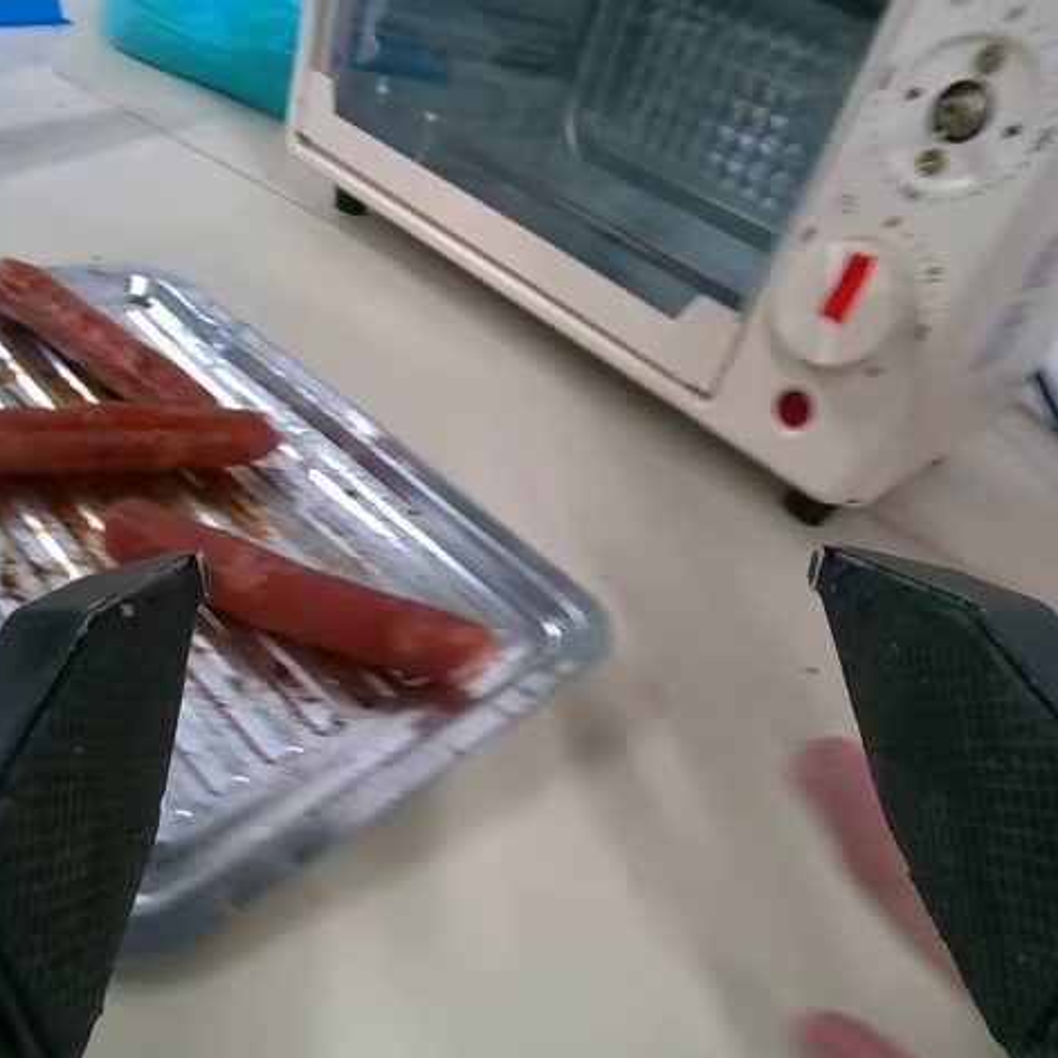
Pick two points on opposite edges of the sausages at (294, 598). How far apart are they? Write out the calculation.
Real span ≈ 9.2 cm
Opposite edges: (106, 530), (484, 667)
Span in pixels = √((484 - 106)² + (667 - 530)²) = 402 px
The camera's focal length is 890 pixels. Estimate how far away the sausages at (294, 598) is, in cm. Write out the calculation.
Distance from the camera = focal length × real span / span in pixels = 890 × 9.2 / 402 = 20.4 cm
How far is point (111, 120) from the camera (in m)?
0.483
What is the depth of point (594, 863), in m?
0.180
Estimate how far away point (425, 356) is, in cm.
35.1
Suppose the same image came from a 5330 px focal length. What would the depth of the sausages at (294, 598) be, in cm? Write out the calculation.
Distance from the camera = focal length × real span / span in pixels = 5330 × 9.2 / 402 = 122.0 cm
